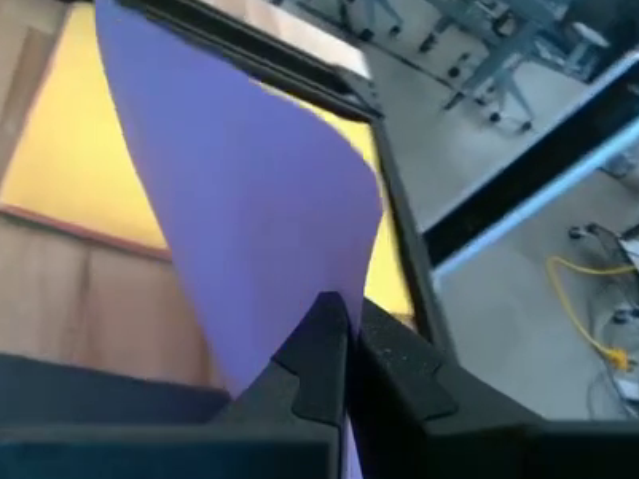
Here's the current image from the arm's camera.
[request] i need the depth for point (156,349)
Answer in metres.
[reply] 0.299 metres
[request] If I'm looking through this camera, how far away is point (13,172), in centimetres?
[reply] 30.4 centimetres
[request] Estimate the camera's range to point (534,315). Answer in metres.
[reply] 2.207 metres
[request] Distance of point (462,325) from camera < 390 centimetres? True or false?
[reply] true
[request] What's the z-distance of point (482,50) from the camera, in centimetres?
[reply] 336.2 centimetres
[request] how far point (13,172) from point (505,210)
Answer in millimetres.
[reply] 1337 millimetres
